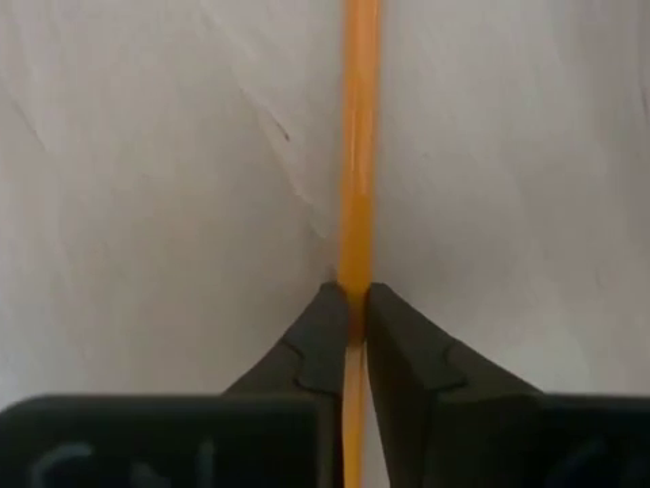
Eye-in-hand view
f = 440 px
- How far off is the orange pencil at [358, 151] from whoever took this picture, in centimeters?
= 9.5
- Find the real distance, not the image one, between the spot at pixel [75, 189] and the orange pencil at [358, 151]. Answer in centimeters.
= 6.3
- Estimate the camera's range to the spot at pixel [324, 334]. Answer in centimeters.
= 7.8
